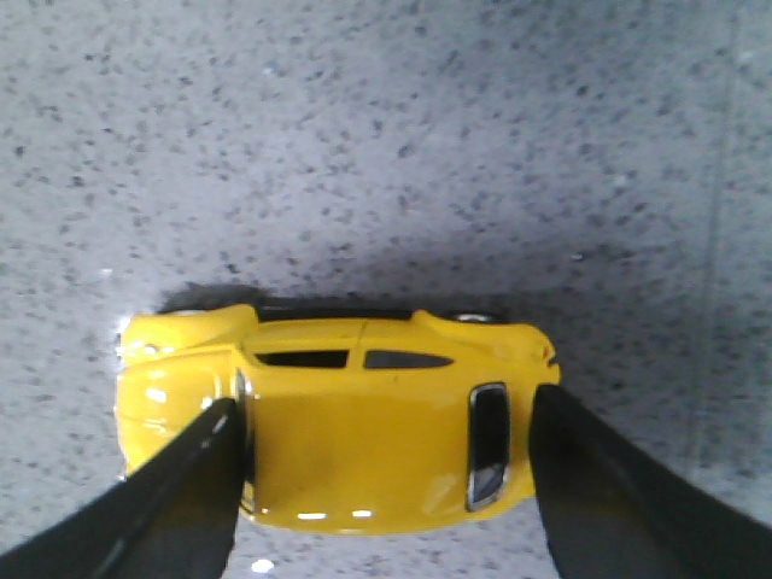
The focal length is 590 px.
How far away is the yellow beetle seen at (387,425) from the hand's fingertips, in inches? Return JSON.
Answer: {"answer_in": 0.2}
